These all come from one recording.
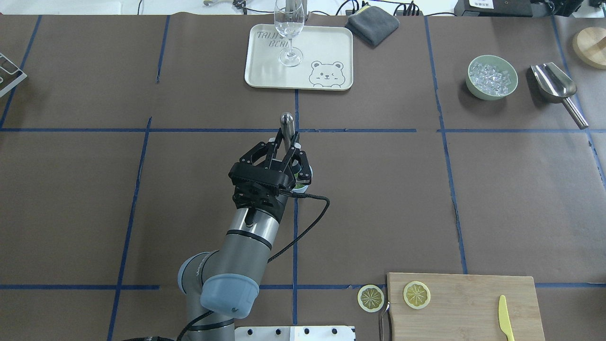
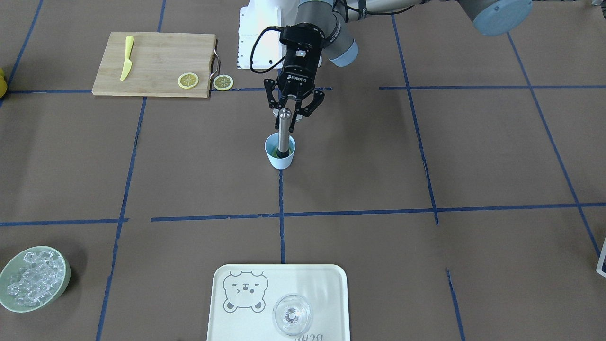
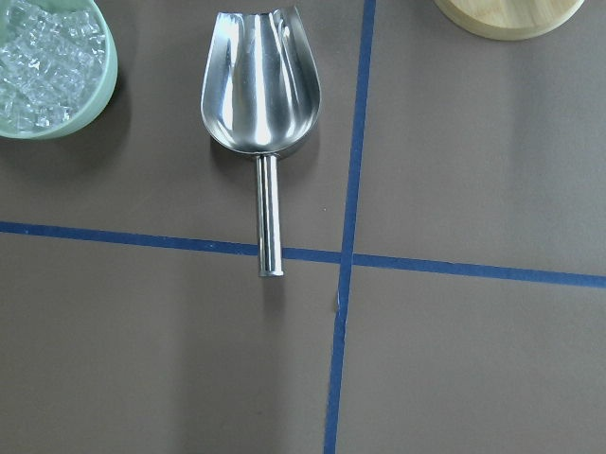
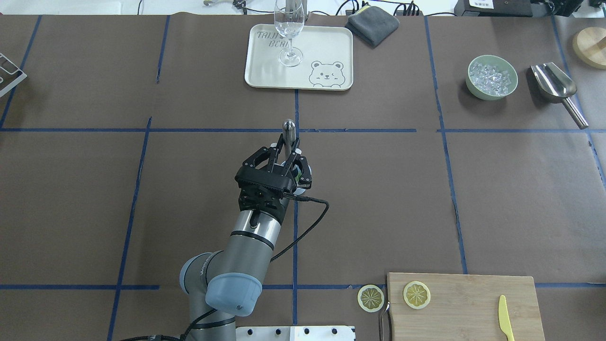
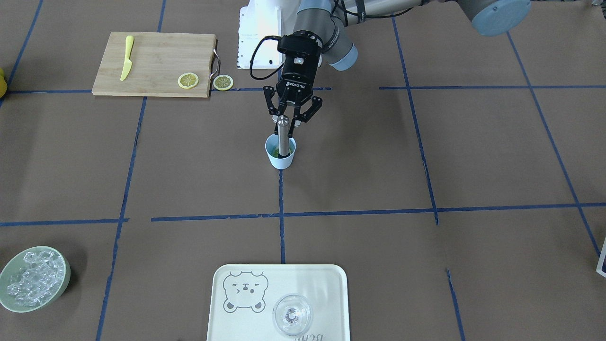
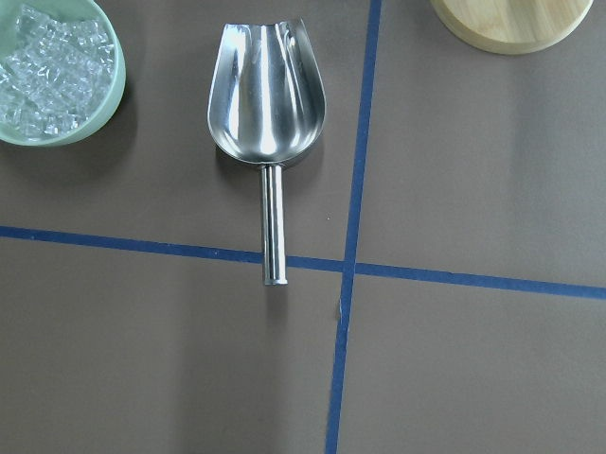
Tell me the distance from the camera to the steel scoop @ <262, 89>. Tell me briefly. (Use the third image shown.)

Approximately 36.9 cm.

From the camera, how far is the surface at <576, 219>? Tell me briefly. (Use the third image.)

Estimated at 37.4 cm.

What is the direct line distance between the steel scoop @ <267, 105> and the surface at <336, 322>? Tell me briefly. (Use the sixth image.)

19.7 cm

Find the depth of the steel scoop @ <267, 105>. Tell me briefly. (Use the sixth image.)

About 37.4 cm.

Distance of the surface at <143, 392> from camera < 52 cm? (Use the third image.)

yes

